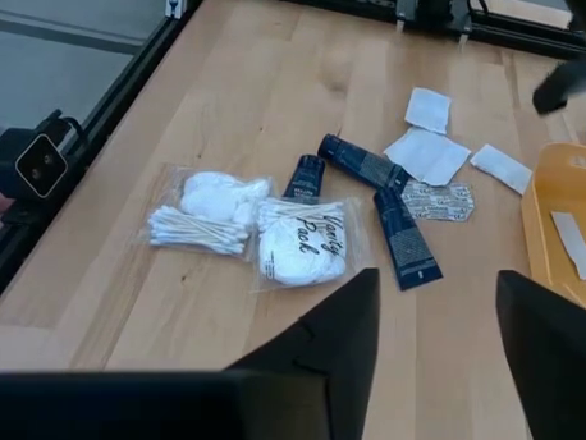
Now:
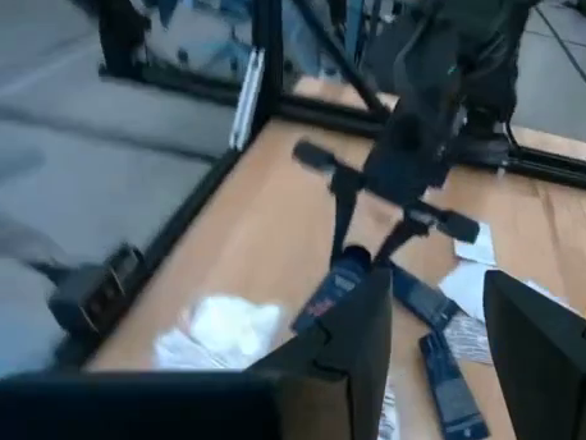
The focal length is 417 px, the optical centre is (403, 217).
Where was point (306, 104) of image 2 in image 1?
out of view
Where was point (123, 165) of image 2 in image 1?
[67, 63]
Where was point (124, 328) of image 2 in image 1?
[76, 196]
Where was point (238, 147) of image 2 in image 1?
[177, 16]
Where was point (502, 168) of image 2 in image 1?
[464, 34]
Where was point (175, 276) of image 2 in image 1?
[123, 148]
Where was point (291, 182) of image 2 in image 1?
[238, 52]
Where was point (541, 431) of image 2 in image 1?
on the gripper
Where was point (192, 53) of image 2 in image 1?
out of view
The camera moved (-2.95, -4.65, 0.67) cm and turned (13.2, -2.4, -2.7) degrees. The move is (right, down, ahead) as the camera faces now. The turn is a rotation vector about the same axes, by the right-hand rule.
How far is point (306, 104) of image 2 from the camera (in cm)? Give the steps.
Same point in image 1: out of view, so can't triangulate
Estimated depth ≈ 73.5 cm
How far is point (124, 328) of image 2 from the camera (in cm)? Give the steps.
Same point in image 1: (76, 196)
Lens distortion: small
Without the rotation = (76, 196) rotated by (-13.2, 2.4, 2.7) degrees = (99, 277)
Shift in y = 277 - 328 = -51 px
Pixels from centre = 277 - 217 = 60 px
Depth = (focal length * move down - pixels from centre * move ahead) / shift = (417 * (-4.65) - 60 * 0.67) / (-51) = (-1939.05 - 40.2) / (-51) = -1979.25 / (-51) = 38.8 cm
